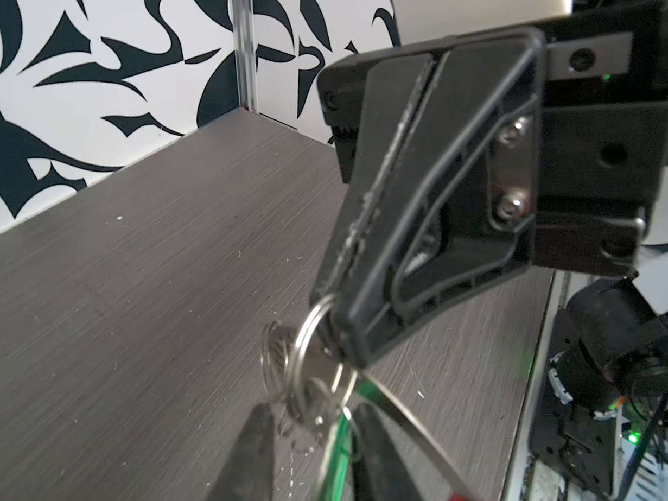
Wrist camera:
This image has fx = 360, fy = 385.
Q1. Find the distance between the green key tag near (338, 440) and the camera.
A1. Somewhere near 8 centimetres.

